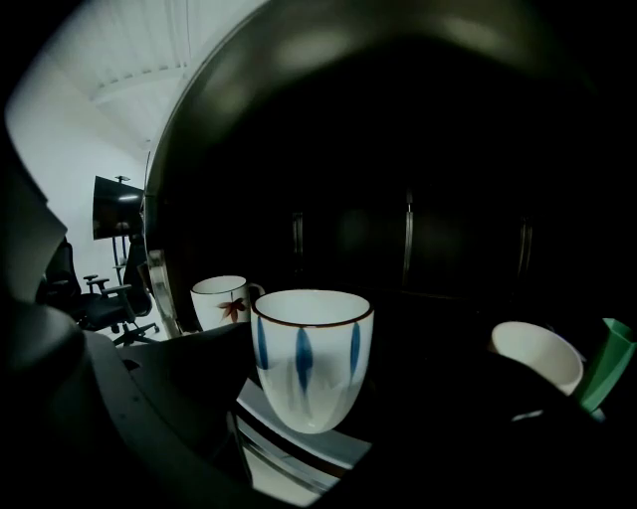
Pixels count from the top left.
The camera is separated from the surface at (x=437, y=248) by 34.4 cm.
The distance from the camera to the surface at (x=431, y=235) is 34.9 cm.
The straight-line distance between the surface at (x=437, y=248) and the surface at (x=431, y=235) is 3.9 cm.
